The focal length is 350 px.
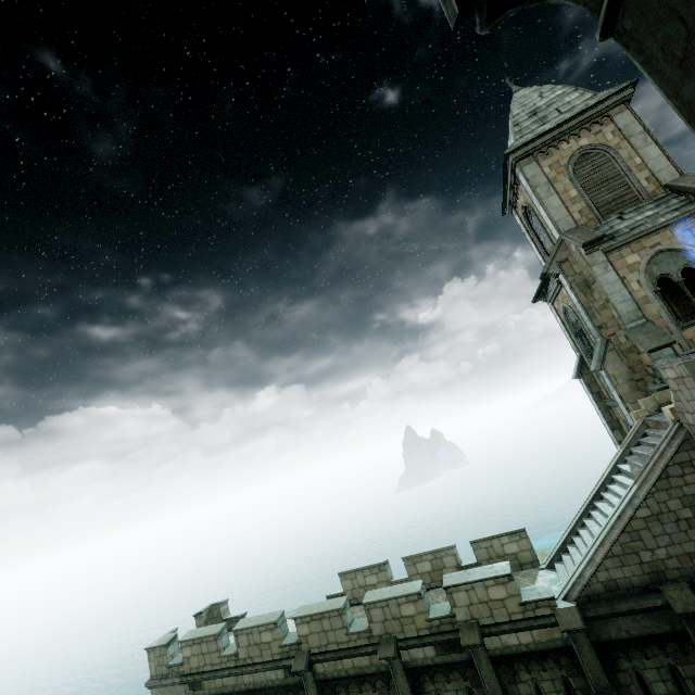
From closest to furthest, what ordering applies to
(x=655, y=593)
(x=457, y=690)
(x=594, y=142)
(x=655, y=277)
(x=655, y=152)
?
(x=655, y=593) < (x=457, y=690) < (x=655, y=277) < (x=655, y=152) < (x=594, y=142)

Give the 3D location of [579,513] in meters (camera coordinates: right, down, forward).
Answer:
(8.74, 6.24, 13.10)

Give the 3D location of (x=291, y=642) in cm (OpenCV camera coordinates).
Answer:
(-211, 1110, 1309)

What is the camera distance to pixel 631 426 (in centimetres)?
1318

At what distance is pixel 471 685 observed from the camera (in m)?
10.9

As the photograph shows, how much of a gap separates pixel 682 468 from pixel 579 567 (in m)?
4.15

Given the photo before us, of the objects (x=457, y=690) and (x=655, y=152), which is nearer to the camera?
(x=457, y=690)

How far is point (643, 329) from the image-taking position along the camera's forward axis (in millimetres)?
13391

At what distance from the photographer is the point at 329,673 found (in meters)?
12.4

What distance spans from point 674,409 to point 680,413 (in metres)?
0.30

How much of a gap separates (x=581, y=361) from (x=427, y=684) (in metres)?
15.8

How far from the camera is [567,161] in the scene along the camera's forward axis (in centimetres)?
1628

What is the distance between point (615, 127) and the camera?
51.9ft

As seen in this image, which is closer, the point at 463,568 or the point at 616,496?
the point at 616,496

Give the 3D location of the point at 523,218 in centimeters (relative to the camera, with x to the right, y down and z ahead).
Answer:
(1008, -735, 1984)

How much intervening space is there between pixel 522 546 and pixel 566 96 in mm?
21275

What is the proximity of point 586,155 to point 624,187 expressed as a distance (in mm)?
2313

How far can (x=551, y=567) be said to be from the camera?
12.9 m

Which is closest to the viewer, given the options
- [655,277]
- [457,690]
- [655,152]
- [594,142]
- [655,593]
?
[655,593]

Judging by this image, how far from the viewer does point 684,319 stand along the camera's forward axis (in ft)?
57.8

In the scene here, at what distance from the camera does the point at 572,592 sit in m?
10.3

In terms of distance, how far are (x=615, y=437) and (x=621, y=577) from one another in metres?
9.54

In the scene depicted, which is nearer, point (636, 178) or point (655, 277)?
point (655, 277)
